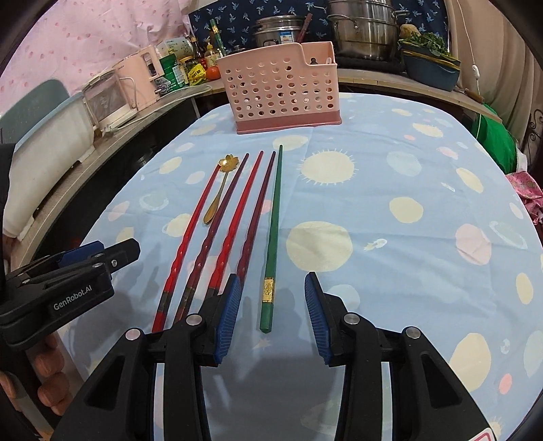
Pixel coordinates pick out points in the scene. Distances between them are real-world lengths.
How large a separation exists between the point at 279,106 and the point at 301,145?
8.9 centimetres

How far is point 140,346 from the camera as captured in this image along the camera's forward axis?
5.7 cm

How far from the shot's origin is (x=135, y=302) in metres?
0.16

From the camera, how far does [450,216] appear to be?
0.498ft

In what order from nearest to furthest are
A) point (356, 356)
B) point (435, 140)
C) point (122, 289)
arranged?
point (356, 356)
point (122, 289)
point (435, 140)

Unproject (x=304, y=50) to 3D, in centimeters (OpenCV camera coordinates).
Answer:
(5.4, -30.3, 25.9)

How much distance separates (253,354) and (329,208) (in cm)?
14.0

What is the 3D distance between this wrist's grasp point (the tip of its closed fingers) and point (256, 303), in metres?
0.03

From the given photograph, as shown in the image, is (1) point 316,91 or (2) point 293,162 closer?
(2) point 293,162

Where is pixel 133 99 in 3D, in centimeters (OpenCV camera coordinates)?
(-51.9, -47.5, 54.1)

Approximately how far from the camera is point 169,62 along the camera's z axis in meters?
0.59

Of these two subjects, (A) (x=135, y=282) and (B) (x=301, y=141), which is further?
(B) (x=301, y=141)

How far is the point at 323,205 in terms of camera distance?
0.20m

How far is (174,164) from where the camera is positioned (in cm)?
32.2

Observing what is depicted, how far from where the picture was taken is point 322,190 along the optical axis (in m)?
0.21

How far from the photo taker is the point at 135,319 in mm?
148

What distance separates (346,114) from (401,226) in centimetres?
27.1

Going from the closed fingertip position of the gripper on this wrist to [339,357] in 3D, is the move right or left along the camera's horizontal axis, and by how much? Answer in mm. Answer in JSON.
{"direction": "right", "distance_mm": 23}

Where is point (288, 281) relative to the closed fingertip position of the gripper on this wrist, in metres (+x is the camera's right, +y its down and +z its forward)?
(0.010, 0.003, 0.023)

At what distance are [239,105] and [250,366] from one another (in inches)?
14.08

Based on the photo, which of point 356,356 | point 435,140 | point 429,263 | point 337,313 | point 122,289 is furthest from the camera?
point 435,140

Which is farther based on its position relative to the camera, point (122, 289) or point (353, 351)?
point (122, 289)

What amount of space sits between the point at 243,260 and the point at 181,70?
106.9 centimetres

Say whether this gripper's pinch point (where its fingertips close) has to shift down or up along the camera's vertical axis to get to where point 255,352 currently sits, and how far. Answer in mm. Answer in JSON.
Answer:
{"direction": "down", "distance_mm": 46}

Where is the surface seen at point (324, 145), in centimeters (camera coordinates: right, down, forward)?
(7.1, -11.3, 26.4)

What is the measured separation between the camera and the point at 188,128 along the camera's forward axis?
17.87 inches

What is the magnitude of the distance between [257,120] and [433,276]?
33.4 cm
